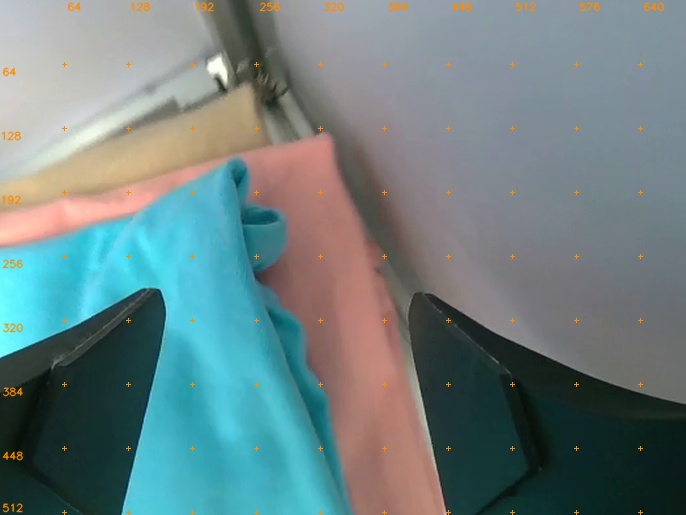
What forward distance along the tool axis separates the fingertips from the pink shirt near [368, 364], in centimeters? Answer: 1.3
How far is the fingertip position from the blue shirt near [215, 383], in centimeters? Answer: 3.7
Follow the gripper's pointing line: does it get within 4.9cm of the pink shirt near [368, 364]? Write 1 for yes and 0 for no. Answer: 0
